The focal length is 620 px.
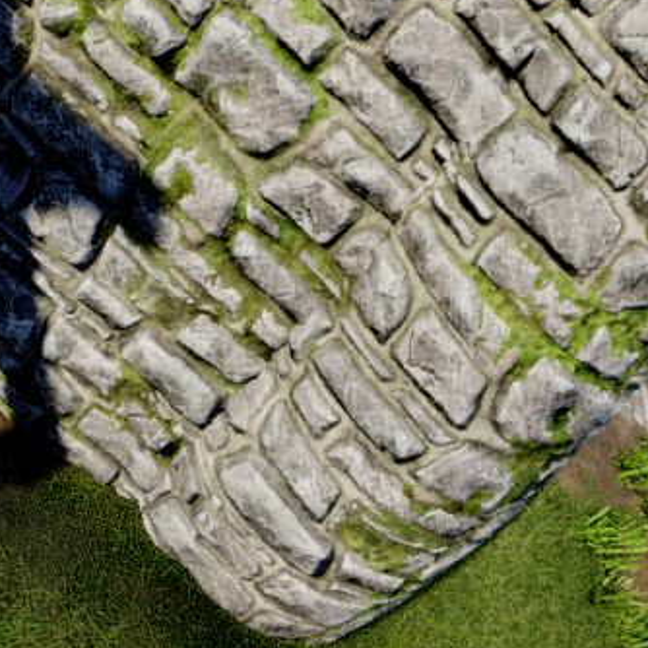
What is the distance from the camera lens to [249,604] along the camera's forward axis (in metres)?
3.94

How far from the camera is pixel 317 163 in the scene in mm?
3230

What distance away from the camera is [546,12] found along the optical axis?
9.37 ft

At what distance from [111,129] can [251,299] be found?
1.17 metres

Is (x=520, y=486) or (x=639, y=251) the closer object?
(x=639, y=251)

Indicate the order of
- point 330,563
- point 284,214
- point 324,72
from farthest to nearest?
point 330,563, point 284,214, point 324,72

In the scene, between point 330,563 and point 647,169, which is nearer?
point 647,169

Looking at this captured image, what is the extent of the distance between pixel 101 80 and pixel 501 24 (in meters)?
2.05

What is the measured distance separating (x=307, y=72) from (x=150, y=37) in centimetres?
81

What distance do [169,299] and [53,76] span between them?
1332mm

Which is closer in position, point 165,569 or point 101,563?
point 101,563

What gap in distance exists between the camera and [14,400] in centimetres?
428

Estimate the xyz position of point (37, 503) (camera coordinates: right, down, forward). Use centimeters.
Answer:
(-177, 112, 386)

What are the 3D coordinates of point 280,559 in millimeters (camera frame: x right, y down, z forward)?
(-262, 1427, 3713)

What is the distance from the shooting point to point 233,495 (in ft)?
12.1

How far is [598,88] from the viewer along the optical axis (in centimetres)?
268

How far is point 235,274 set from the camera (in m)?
3.57

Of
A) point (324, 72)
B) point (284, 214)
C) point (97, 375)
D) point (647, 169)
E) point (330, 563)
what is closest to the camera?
point (647, 169)

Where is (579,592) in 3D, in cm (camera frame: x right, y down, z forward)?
(244, 257, 577)

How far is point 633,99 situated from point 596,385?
1361mm

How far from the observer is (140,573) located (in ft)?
12.5

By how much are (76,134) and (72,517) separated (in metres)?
2.31

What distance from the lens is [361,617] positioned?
4.06 m
